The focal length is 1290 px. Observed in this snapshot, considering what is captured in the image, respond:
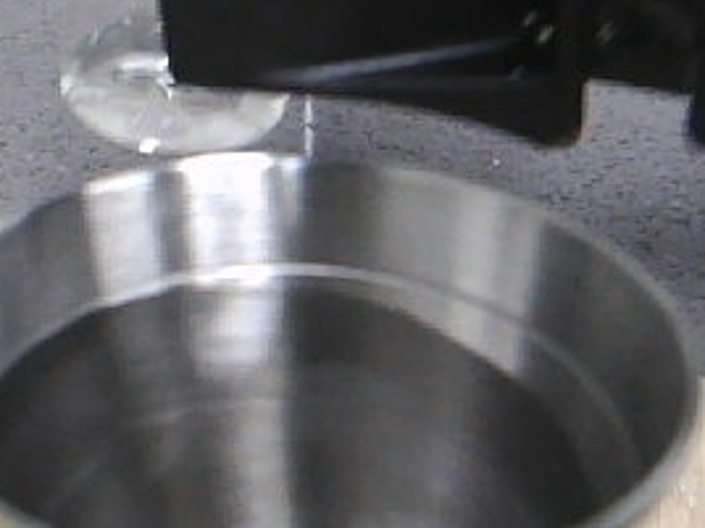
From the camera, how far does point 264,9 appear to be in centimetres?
21.4

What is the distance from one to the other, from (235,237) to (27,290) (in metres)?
0.017

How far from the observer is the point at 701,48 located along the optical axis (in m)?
0.202

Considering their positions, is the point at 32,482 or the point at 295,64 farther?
the point at 295,64

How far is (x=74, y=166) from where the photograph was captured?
38.4cm

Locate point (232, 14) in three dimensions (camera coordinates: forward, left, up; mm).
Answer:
(214, 20, 42)

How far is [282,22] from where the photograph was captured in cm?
21.6

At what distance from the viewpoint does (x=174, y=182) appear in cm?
9.7

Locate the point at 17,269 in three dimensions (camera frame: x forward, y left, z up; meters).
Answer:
(0.092, 0.024, 0.000)

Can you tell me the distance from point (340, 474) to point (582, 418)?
22 mm

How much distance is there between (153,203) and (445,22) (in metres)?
0.135

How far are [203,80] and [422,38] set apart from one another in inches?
1.52

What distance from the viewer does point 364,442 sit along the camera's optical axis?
0.335 ft

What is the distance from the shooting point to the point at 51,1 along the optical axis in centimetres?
48.5

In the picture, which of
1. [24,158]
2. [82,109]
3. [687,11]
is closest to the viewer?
[687,11]

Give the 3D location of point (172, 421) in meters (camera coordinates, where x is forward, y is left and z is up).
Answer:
(0.102, 0.014, -0.012)

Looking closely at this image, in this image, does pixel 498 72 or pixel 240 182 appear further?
pixel 498 72

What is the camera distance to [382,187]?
0.097m

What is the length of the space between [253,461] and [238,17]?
0.124m

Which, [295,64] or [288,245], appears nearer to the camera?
[288,245]

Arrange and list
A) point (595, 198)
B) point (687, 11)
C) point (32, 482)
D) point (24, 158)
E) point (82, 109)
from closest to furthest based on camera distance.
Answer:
point (32, 482) < point (687, 11) < point (82, 109) < point (24, 158) < point (595, 198)

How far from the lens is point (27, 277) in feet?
0.306
